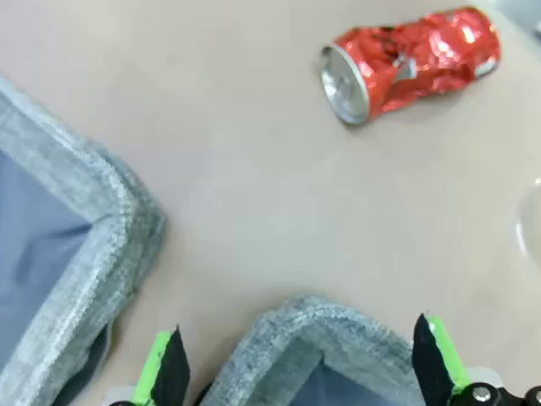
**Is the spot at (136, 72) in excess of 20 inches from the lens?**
no

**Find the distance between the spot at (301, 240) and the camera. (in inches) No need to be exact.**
10 inches

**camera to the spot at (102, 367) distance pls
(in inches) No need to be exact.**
9 inches

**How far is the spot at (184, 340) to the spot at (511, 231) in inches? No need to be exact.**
9 inches

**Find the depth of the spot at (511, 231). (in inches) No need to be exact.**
11 inches

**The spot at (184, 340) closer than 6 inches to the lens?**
no

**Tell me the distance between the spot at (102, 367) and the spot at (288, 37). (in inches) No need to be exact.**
10 inches

